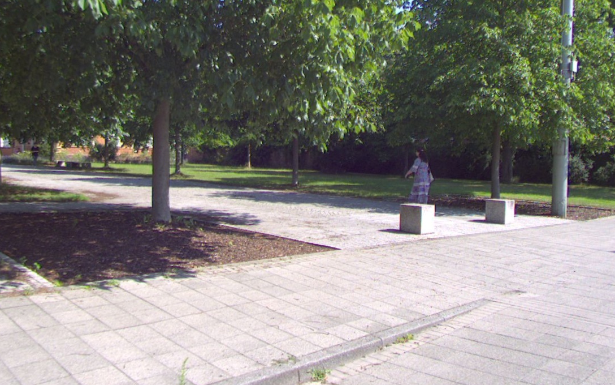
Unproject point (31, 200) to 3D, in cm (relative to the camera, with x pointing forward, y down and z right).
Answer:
(1168, 18, -601)

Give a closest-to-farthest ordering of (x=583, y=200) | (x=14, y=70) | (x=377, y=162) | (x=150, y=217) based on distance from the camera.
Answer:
(x=14, y=70), (x=150, y=217), (x=583, y=200), (x=377, y=162)

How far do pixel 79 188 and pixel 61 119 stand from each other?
2.56m

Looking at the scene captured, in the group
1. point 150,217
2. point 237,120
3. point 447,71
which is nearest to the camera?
point 150,217

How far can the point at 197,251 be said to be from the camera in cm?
725

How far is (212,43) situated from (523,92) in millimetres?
12671

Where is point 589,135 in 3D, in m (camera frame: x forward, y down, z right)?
(17.16, -1.62, 8.11)

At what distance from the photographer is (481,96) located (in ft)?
44.0

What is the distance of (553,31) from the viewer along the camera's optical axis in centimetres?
1548

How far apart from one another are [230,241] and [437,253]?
298cm

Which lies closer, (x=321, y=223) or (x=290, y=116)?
(x=290, y=116)

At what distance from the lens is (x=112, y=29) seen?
5.44 metres

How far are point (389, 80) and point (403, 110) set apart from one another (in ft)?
3.62

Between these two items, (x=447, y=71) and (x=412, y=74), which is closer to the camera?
(x=447, y=71)

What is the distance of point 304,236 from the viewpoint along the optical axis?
9.02 m

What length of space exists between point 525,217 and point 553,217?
1.38 meters

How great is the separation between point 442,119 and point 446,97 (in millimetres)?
2079

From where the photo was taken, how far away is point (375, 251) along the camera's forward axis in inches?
319

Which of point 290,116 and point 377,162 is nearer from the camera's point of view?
point 290,116

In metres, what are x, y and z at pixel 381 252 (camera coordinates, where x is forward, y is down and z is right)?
(8.12, 0.80, 1.02)

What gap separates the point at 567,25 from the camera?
49.0 feet

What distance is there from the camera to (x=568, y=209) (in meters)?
16.7

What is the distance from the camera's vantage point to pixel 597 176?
32.9 meters
